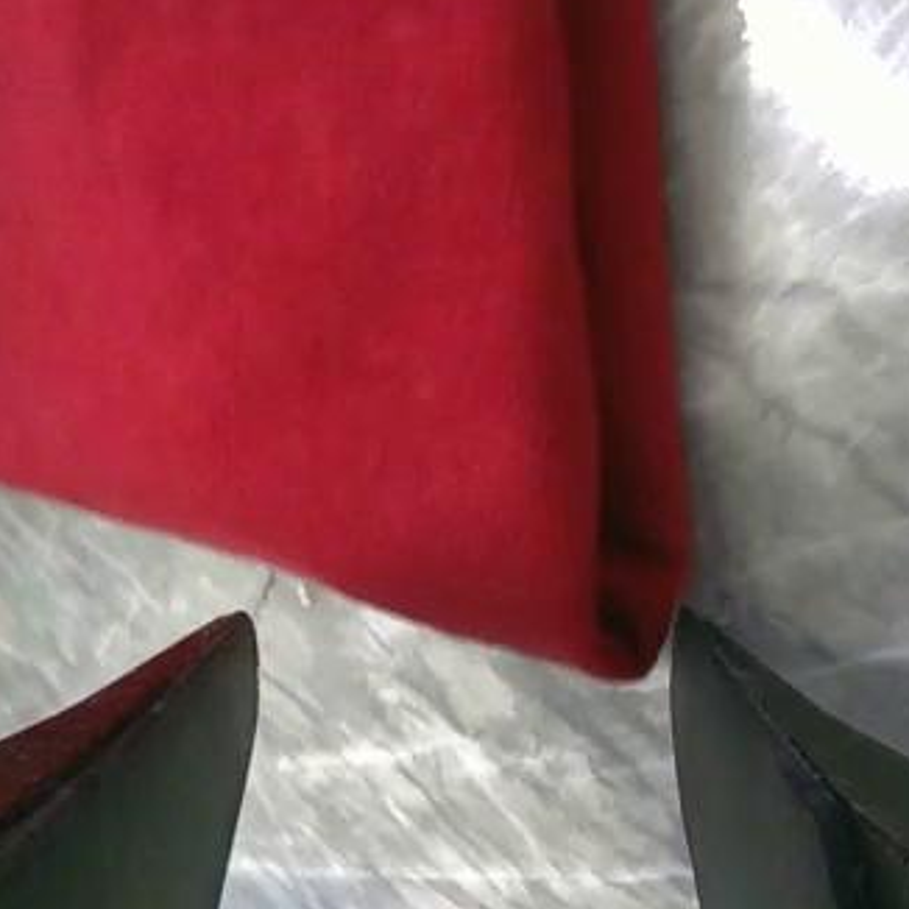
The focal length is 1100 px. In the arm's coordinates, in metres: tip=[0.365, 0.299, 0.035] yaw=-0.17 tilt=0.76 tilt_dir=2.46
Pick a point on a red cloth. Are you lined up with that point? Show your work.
Red cloth: pixel (210, 182)
Where the gripper would land if lowered straight down: (462, 640)
Offset right in the image ≈ -0.048 m
Offset up in the image ≈ 0.053 m
Image right, in the arm's axes = (cos(yaw), sin(yaw)) = (cos(-0.17), sin(-0.17)) = (0.986, -0.169)
Image up, in the arm's axes = (-sin(yaw), cos(yaw)) = (0.169, 0.986)
Move = offset right * image right + offset up * image up = -0.048 * (0.986, -0.169) + 0.053 * (0.169, 0.986) = (-0.038, 0.060) m
Goal = tip + move = (0.365, 0.299) + (-0.038, 0.060) = (0.327, 0.359) m
Distance to move = sqrt((-0.038)^2 + 0.060^2) = 0.071 m
Lined up (within 0.02 m)? 0.071 >= 0.02, so no
